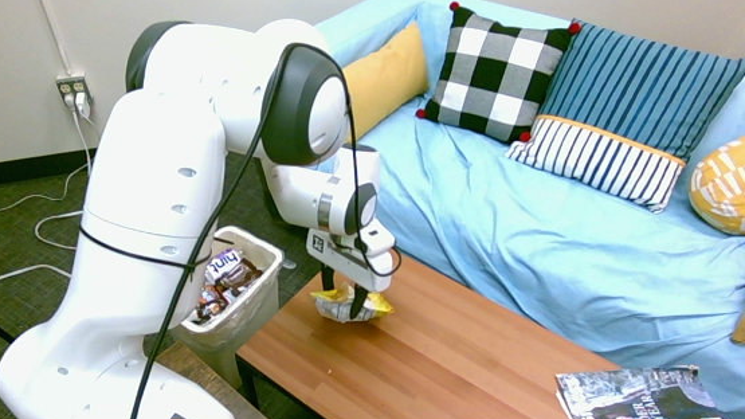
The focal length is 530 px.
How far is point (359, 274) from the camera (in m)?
0.996
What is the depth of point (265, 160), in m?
0.760
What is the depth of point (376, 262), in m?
0.946
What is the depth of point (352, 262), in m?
1.001
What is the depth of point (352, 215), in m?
0.842
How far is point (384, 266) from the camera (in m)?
0.960
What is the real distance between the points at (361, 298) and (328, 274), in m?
0.095
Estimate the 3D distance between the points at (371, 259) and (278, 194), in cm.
21.2
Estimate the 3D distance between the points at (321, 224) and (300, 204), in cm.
4.8
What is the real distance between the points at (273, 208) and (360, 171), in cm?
15.8
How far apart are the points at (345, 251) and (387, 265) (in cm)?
9.0
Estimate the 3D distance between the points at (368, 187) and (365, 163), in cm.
4.9
